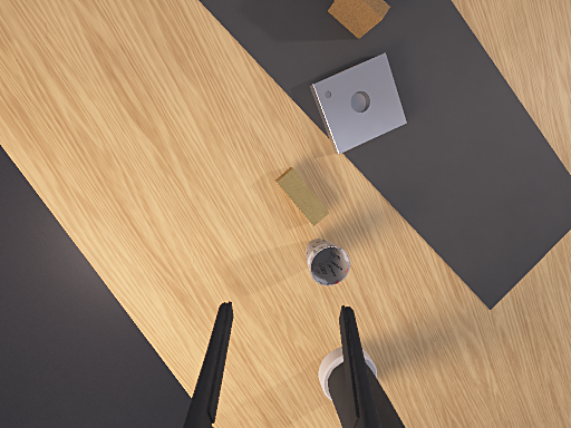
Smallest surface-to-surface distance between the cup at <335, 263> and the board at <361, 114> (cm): 12 cm
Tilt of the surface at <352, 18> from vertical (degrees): 0°
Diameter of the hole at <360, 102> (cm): 3 cm
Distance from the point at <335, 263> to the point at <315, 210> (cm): 8 cm
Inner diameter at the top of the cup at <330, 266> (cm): 5 cm
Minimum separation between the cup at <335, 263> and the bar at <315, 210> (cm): 2 cm
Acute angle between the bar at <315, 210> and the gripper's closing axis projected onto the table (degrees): 49°
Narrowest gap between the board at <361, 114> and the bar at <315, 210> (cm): 6 cm
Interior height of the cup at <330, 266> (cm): 5 cm
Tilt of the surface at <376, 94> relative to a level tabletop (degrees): 0°
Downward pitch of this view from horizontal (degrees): 74°
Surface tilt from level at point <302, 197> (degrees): 0°
